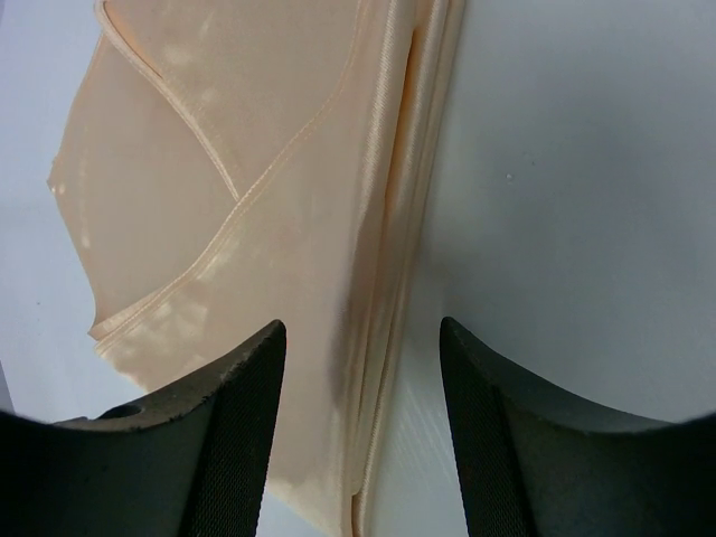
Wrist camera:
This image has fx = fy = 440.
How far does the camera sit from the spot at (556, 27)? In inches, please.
Approximately 4.6 inches.
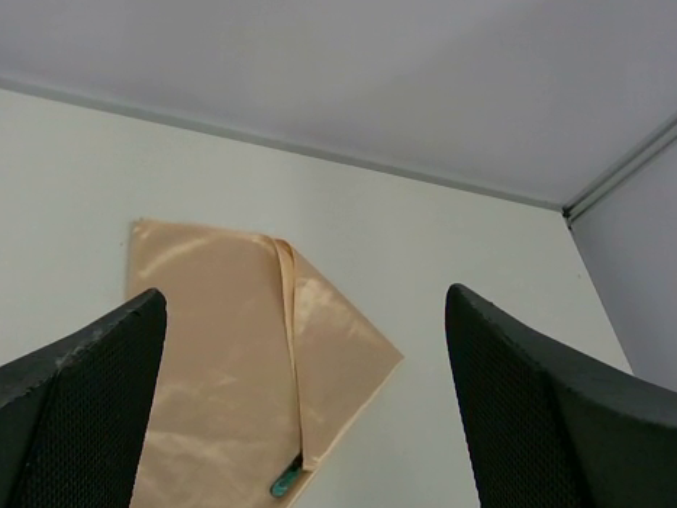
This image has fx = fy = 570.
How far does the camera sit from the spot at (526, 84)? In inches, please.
Approximately 32.8 inches.
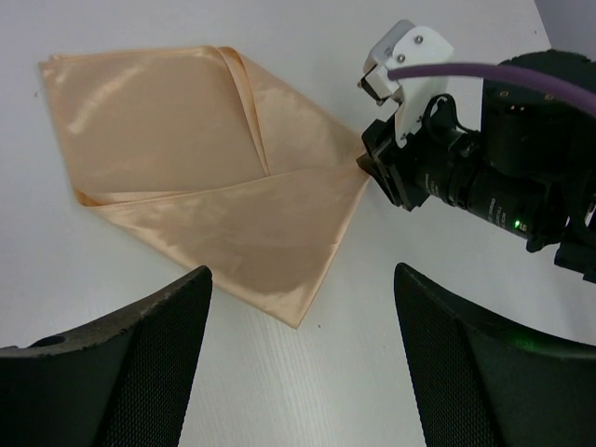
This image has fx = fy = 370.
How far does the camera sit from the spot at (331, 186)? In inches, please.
Approximately 16.5 inches.
